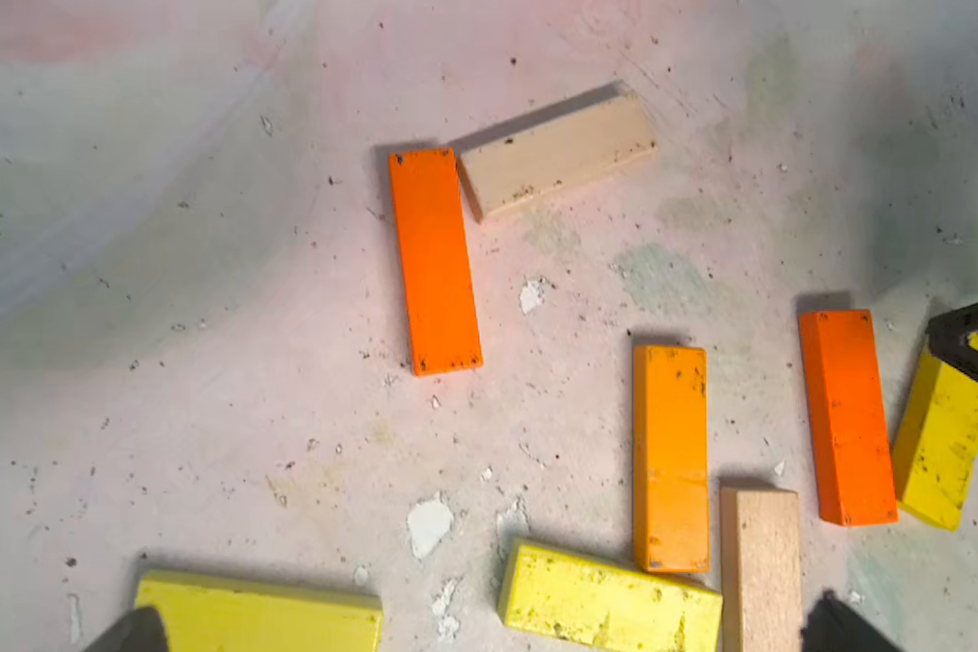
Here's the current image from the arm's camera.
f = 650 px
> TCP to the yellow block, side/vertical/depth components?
8.3cm left, 13.9cm down, 8.8cm forward
